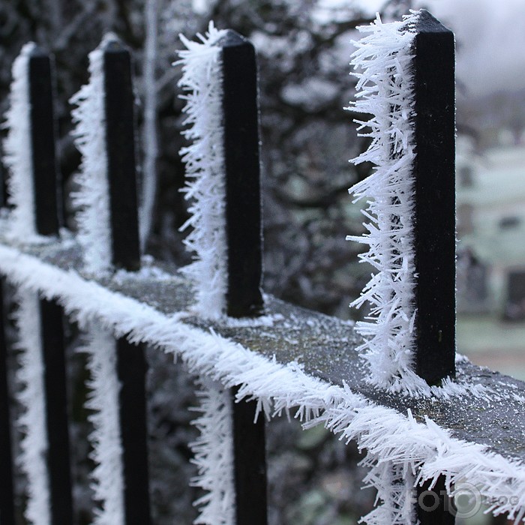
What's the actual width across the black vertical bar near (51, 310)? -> 1.3 cm.
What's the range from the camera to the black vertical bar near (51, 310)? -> 75.8 cm.
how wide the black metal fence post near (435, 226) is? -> 1.4 cm.
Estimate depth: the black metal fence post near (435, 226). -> 42.5 cm.
